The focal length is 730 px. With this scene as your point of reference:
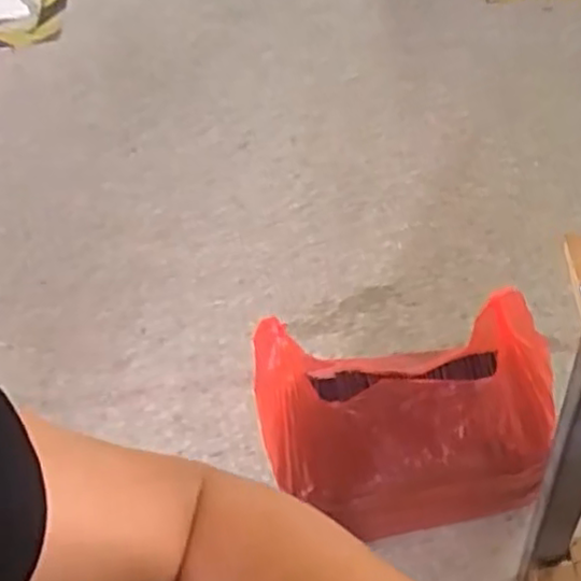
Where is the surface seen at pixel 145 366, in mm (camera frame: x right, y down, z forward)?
(-252, 139, 1422)

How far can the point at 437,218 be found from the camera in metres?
1.48

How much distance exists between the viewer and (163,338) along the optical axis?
4.757 ft

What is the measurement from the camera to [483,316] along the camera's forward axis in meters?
0.86

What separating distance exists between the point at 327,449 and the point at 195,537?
61.6 centimetres

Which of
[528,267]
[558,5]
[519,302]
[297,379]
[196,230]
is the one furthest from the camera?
[558,5]

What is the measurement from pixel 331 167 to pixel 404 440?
895 millimetres

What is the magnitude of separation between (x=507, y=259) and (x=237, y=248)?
551 millimetres

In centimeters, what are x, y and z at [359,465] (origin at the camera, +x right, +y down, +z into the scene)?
(9.6, 23.4, 97.7)

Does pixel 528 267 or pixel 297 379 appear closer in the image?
pixel 297 379

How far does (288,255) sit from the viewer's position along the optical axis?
4.978 feet

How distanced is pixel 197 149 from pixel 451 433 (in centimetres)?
108.8

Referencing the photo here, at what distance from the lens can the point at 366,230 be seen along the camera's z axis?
59.48 inches

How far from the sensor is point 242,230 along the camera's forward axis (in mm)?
1574

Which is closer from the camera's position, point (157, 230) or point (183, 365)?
point (183, 365)

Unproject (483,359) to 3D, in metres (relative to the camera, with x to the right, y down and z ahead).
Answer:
(0.289, 0.103, 1.055)

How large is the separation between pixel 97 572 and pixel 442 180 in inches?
53.05

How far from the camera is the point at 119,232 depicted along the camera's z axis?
164.8cm

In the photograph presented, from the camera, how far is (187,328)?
143.4 cm

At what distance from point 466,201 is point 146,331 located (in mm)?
680

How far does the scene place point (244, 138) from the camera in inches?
70.86

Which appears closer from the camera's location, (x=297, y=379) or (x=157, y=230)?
(x=297, y=379)

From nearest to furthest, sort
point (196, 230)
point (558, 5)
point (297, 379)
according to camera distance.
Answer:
point (297, 379), point (196, 230), point (558, 5)
